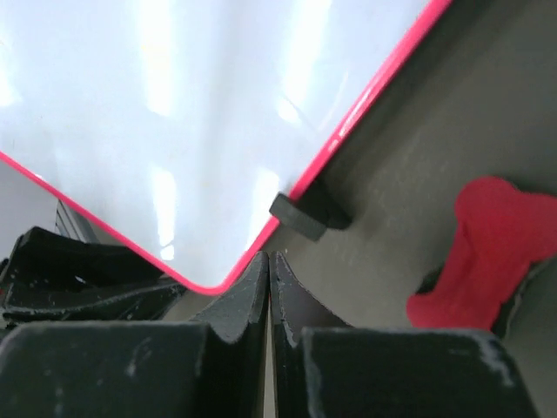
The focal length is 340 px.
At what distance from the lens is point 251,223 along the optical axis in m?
0.21

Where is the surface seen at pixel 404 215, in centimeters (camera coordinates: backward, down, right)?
(-17.4, 0.2, 6.4)

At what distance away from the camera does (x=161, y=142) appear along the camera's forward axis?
211mm

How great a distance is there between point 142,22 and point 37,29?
67 millimetres

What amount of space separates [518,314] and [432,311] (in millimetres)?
35

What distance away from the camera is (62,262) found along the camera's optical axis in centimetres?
27.8

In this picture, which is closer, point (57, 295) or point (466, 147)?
point (466, 147)

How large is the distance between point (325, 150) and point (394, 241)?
60 mm

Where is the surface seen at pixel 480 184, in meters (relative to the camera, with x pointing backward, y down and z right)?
(-0.132, -0.011, 0.079)

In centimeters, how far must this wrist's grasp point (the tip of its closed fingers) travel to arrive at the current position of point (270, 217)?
5.5

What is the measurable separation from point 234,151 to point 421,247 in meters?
0.11

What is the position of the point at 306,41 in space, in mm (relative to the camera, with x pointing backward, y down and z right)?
(-155, -78, 13)

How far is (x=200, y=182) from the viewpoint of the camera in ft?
0.70

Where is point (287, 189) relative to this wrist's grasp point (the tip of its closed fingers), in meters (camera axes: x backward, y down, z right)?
(-0.041, -0.033, 0.009)

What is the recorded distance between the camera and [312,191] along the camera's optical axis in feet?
0.64

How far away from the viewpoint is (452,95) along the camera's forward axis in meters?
0.15

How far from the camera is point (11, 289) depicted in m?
0.23

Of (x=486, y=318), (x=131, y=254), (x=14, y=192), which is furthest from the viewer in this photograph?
(x=14, y=192)

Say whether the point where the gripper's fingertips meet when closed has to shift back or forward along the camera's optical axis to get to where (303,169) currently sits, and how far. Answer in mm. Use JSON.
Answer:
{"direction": "forward", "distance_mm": 33}

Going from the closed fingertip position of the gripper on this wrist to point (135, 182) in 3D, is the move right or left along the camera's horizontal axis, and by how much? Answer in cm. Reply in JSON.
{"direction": "left", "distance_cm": 9.2}

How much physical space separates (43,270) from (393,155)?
273mm

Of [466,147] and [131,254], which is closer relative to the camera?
[466,147]

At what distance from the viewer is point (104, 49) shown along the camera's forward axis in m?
0.20

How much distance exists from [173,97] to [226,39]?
0.05m

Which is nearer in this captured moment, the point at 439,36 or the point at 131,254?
the point at 439,36

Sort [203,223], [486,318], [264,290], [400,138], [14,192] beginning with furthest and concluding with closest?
1. [14,192]
2. [203,223]
3. [400,138]
4. [486,318]
5. [264,290]

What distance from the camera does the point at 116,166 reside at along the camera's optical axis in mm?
225
